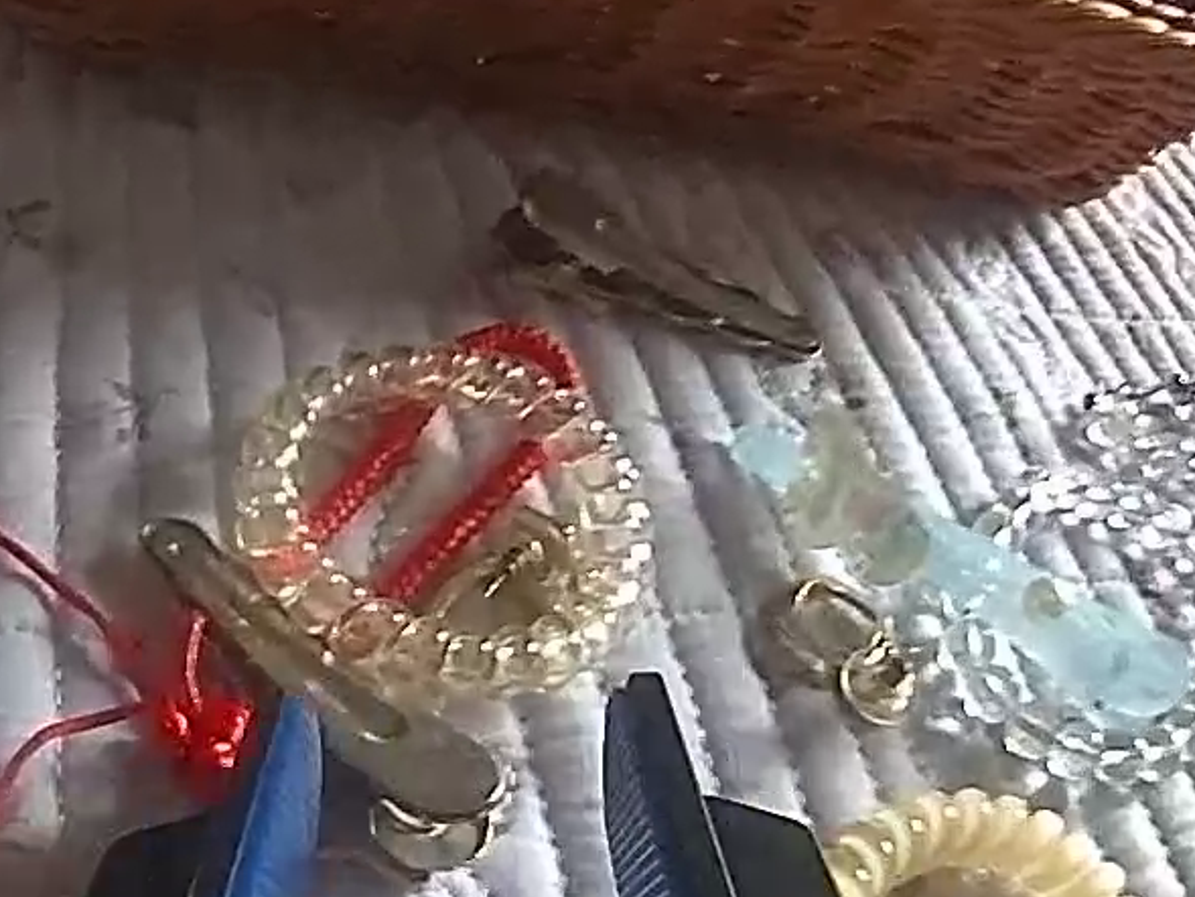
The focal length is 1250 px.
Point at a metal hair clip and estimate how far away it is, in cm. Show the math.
Location: (550, 232)
Opposite edges: (514, 205), (758, 354)
Size in pixels = √((758 − 514)² + (354 − 205)²) = 286 px
Physical size ≈ 4.7 cm
Depth = focal length × physical size ÷ size in pixels = 1250 × 4.7 ÷ 286 = 20.5 cm
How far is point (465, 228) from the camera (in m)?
0.209
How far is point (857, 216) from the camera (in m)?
0.239
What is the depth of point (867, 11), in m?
0.196
